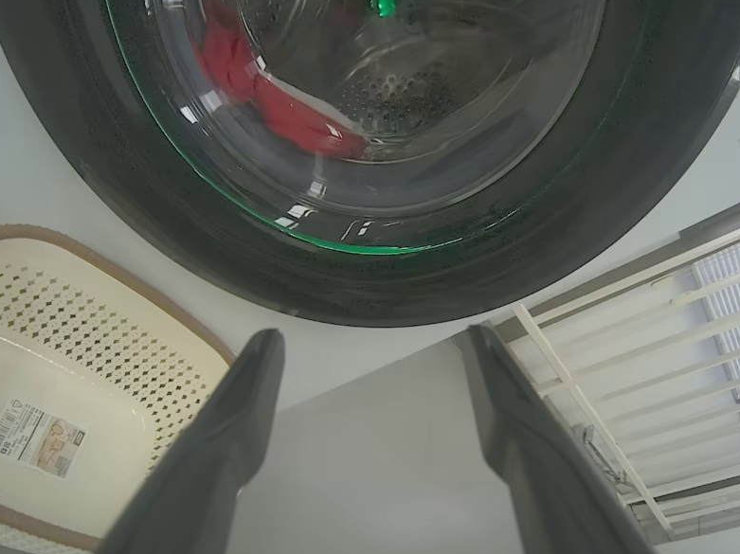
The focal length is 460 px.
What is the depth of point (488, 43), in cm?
35.7
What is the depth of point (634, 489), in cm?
178.6
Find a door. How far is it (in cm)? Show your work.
Location: (619, 173)
Opposite edges: (47, 131), (712, 131)
Apparent span = 712 - 47 = 665 px
Actual span ≈ 46.3 cm
Depth = focal length * actual span / apparent span = 460 * 46.3 / 665 = 32.0 cm
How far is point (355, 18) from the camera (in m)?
0.371
